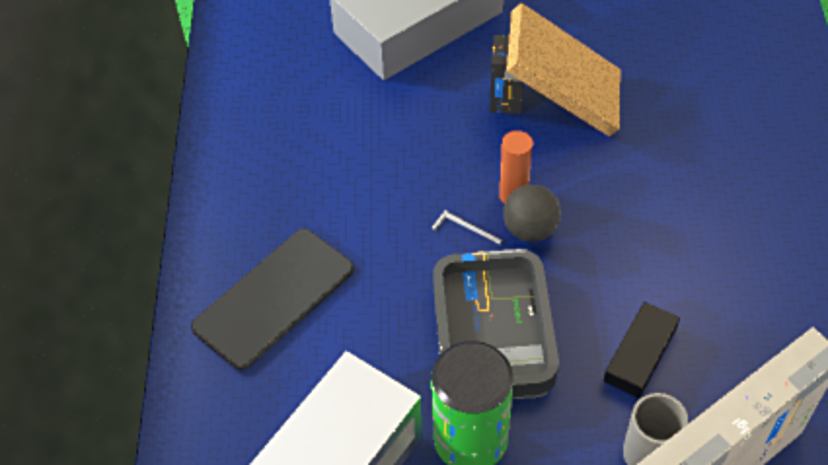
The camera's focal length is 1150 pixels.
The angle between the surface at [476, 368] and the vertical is 90°.
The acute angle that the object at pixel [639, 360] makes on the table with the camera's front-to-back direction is 33°.
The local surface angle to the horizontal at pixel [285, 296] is 0°.
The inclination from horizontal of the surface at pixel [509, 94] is 90°.
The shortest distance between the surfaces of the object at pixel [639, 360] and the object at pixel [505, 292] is 4.3 centimeters.
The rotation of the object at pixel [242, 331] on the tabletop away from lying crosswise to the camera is 48°.
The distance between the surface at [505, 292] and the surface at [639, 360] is 14.6 centimeters.
